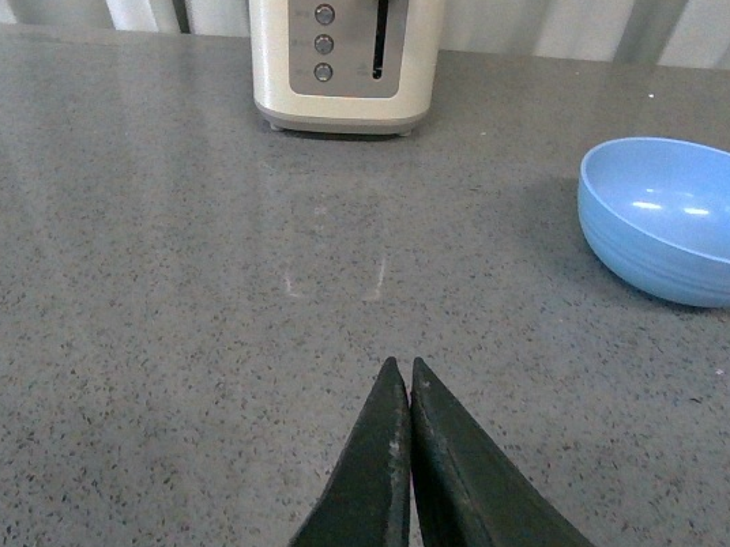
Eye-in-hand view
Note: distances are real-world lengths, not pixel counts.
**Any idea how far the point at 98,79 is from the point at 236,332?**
16.4 inches

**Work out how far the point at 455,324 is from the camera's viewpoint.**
12.7 inches

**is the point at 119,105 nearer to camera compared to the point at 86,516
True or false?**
false

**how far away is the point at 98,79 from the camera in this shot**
22.3 inches

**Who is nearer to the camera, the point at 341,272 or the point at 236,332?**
the point at 236,332

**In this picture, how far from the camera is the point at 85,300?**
12.5 inches

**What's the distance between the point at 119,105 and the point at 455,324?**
15.7 inches

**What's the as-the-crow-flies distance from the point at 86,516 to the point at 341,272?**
7.7 inches

